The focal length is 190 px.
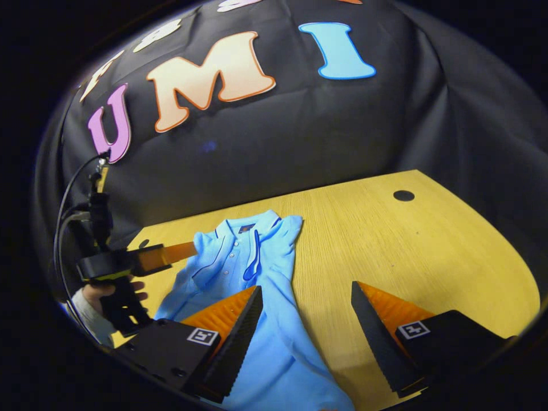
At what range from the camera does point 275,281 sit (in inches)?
9.64

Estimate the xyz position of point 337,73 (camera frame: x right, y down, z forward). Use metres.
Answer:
(0.148, -0.407, 0.348)

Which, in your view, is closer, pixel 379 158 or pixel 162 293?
pixel 162 293

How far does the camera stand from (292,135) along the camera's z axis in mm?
448

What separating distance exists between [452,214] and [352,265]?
255 millimetres

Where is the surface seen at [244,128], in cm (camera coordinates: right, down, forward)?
(-8.5, -22.8, 43.8)

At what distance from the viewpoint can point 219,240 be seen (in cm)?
40.6

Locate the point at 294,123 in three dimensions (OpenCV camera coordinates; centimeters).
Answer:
(4.5, -24.2, 43.1)

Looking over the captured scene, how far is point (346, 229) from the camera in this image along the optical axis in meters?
0.312

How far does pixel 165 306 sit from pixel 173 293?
36 millimetres

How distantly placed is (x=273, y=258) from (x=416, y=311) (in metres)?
0.247

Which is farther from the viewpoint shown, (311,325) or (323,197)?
(323,197)

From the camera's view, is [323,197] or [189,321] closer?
[189,321]

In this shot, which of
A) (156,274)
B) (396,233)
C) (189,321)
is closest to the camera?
(189,321)

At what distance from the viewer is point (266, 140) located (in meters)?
0.456

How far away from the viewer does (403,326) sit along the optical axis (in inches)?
2.13

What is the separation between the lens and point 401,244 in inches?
9.25

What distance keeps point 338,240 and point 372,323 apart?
0.229m

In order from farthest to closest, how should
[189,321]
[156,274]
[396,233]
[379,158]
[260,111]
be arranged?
[379,158]
[260,111]
[156,274]
[396,233]
[189,321]

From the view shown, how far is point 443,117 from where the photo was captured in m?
0.371

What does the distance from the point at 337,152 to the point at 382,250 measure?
33.8 centimetres

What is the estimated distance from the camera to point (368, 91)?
366mm

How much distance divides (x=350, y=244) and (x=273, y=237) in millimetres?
153
